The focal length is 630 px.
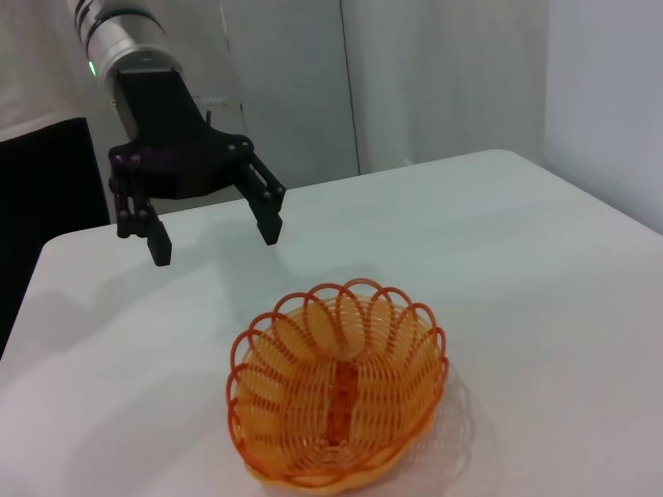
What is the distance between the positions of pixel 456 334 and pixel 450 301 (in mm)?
50

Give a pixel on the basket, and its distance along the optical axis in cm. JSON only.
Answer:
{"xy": [338, 395], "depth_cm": 45.4}

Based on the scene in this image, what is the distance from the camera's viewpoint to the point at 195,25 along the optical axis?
1955 millimetres

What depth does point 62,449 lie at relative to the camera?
0.438 metres

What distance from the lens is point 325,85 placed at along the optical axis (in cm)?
214.1

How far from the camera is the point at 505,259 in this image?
0.624 m

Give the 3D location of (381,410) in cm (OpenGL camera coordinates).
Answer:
(3.0, -11.1, -43.5)

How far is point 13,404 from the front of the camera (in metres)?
0.487

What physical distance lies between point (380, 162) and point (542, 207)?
49.01 inches

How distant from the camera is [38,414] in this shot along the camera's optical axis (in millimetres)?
473

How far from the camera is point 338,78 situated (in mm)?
2137

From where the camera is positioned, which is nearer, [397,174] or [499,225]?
[499,225]

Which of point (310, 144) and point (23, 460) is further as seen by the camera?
point (310, 144)

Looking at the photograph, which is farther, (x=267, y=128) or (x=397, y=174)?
(x=267, y=128)

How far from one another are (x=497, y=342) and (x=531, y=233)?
0.203 meters

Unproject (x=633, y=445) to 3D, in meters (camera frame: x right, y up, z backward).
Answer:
(0.186, -0.124, -0.400)

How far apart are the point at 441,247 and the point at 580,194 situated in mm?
212

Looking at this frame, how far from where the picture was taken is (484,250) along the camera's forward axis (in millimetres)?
644
